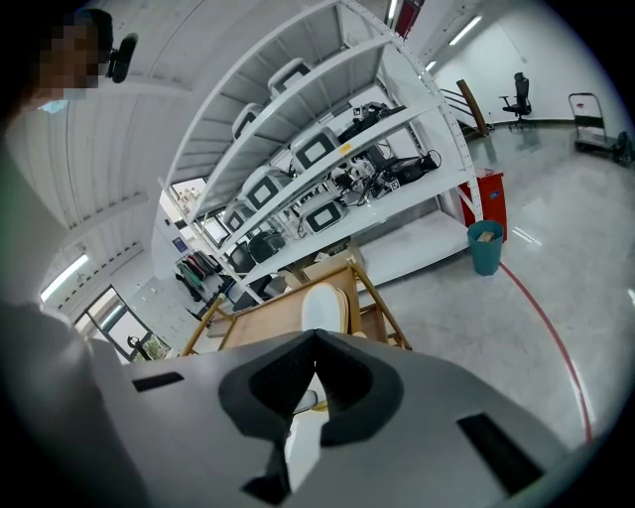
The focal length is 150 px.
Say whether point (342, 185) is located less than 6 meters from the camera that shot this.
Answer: Yes.
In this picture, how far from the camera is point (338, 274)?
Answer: About 447 millimeters.
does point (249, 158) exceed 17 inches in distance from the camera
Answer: Yes.
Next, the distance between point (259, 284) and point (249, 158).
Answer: About 1321 millimeters.
